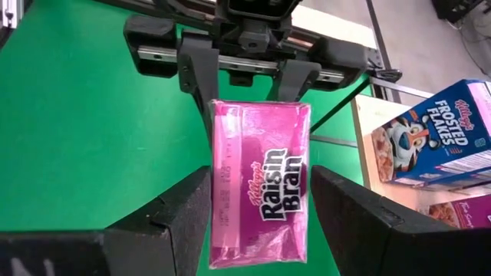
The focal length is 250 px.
Query: Check the wrist cam and decide if the hand goes up or down to aim at the pink Raisin Bran box located at (259, 129).
Result: up
